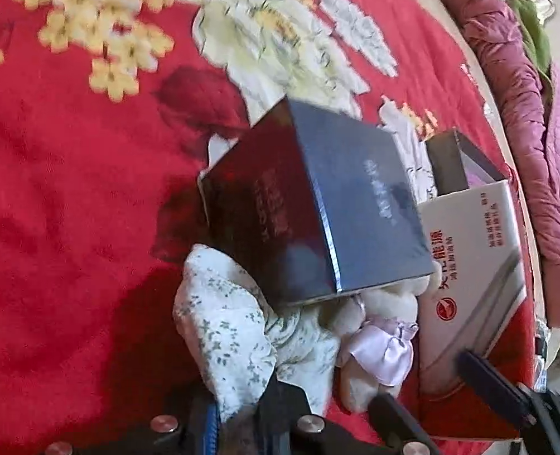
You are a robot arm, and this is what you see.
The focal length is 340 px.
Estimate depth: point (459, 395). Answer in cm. roughly 19.6 centimeters
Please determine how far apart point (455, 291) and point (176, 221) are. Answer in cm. roughly 18.8 centimeters
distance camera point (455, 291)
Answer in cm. roughly 21.4 centimeters
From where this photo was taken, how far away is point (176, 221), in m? roughly 0.143 meters
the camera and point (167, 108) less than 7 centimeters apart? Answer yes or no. no
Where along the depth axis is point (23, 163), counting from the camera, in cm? roughly 10.1 centimeters
